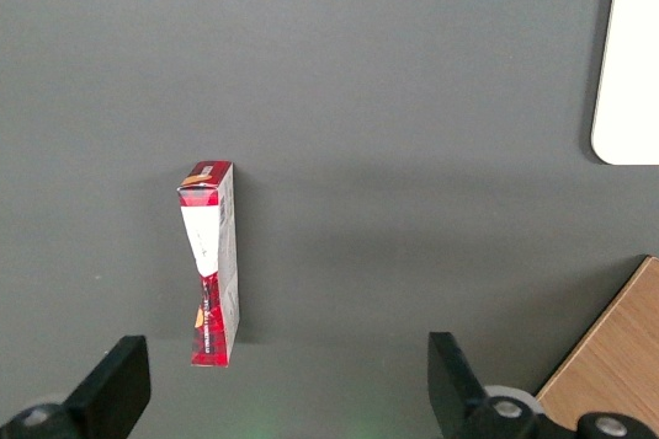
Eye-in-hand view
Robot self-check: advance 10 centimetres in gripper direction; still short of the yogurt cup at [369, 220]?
Not in view.
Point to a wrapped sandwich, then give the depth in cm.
Not in view.
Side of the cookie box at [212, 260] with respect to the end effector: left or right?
Left.
